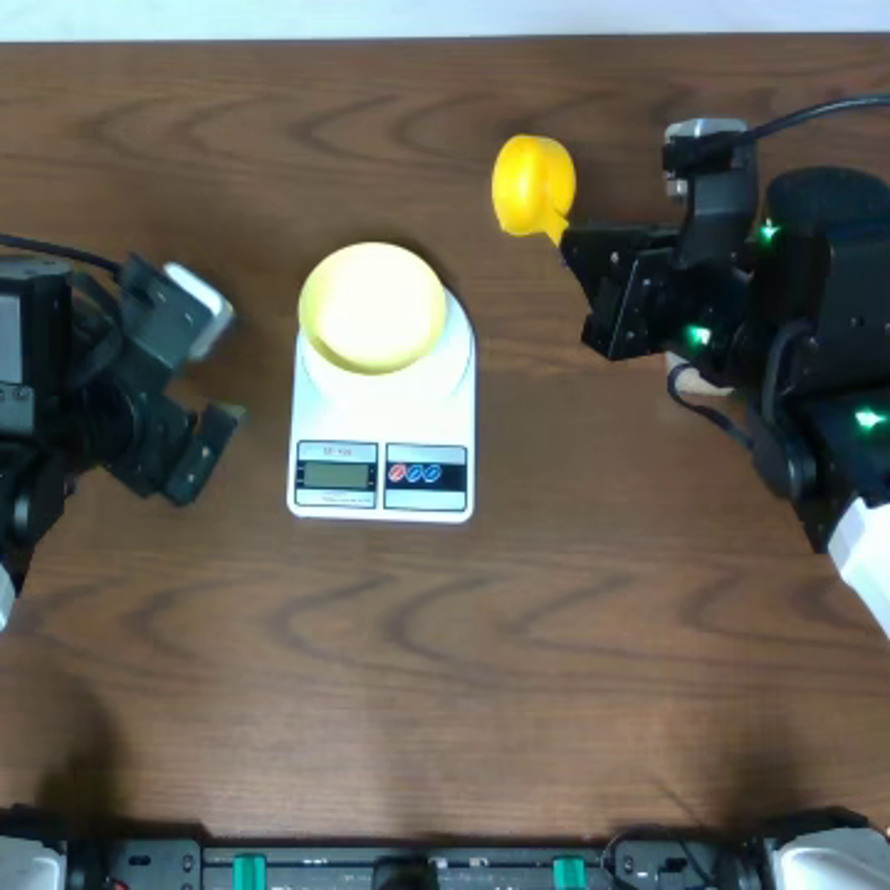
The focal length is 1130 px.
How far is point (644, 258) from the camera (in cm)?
61.6
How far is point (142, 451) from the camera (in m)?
0.666
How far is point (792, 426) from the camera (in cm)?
53.1
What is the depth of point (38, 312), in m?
0.553
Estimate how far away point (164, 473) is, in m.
0.670
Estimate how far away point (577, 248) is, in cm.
71.0
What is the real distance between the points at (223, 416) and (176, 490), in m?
0.058
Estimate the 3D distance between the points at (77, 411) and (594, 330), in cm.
29.7
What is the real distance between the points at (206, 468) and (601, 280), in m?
0.271
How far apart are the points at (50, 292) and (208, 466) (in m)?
0.162
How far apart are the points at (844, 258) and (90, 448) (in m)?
0.385
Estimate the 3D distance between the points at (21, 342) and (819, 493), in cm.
38.1
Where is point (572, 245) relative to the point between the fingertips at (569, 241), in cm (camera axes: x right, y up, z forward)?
0.0, -0.5, -0.8
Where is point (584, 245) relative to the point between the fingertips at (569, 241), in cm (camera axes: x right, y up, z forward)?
0.5, -0.7, -2.1
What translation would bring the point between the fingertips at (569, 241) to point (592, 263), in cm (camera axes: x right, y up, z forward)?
1.1, -1.6, -1.2
